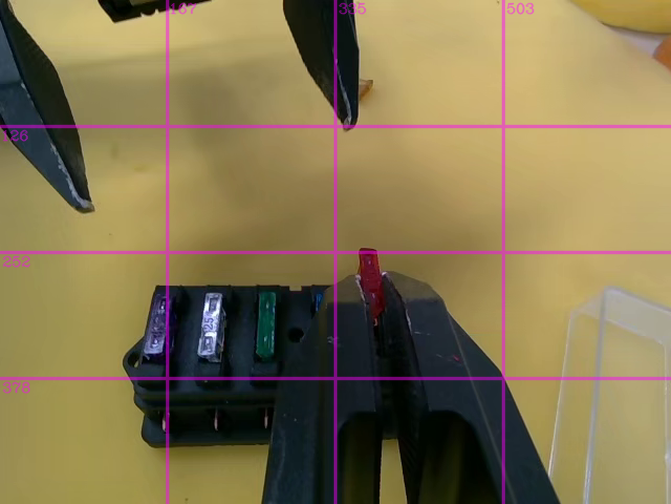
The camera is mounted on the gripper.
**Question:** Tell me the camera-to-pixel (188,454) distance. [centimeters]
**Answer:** Approximately 12.5cm

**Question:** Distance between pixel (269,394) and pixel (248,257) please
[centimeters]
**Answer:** Approximately 6.4cm

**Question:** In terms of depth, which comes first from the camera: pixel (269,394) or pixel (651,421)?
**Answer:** Pixel (269,394)

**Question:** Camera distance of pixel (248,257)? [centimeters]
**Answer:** Approximately 16.3cm

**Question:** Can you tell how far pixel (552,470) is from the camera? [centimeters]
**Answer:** Approximately 12.6cm

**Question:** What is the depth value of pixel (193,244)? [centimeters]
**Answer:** Approximately 16.4cm

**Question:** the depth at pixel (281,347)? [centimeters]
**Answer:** Approximately 11.7cm

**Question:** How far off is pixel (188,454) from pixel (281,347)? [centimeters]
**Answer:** Approximately 4.6cm

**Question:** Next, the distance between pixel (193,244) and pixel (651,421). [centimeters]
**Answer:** Approximately 17.6cm

